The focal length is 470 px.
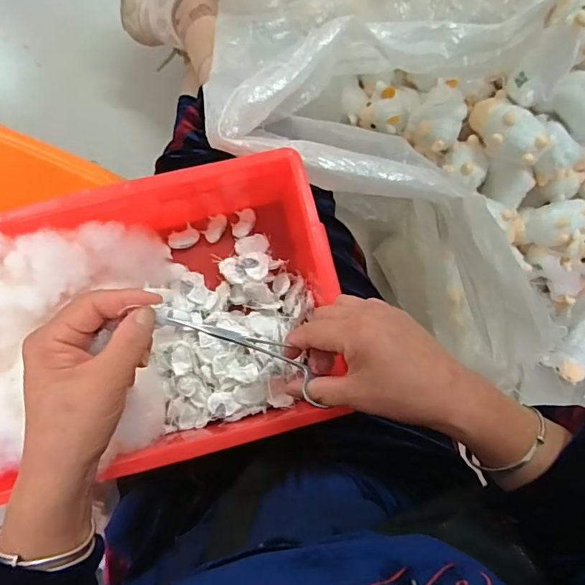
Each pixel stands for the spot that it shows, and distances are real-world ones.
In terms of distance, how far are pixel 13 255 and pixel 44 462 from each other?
7.61 inches

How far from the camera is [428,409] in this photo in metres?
0.311

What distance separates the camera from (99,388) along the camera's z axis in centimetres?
28.1

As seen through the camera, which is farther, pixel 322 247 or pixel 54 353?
pixel 322 247

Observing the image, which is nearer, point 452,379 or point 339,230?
point 452,379

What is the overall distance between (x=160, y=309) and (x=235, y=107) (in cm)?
23.2

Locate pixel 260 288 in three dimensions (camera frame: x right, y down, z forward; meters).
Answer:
(-0.032, -0.001, 0.462)

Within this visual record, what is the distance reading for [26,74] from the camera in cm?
87.6

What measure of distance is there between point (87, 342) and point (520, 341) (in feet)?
1.906

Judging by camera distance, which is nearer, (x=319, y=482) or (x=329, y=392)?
(x=329, y=392)

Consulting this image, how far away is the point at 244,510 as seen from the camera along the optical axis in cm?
38.8

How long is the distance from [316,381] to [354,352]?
0.043 meters

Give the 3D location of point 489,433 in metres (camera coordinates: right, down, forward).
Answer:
(0.134, 0.097, 0.309)

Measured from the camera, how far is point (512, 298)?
0.579 m

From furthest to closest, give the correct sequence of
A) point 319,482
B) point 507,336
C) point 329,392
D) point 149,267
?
point 507,336
point 149,267
point 319,482
point 329,392

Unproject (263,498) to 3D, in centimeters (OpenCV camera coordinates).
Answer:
(-2.6, 18.5, 40.0)

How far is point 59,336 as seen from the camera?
28.8cm

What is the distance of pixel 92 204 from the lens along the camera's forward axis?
1.398 feet

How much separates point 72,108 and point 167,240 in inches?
21.44

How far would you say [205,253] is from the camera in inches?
19.91

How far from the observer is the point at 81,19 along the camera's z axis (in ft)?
2.857

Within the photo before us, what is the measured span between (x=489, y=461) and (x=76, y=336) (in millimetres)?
298

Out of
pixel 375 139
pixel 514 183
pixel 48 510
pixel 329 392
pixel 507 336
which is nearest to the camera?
pixel 48 510
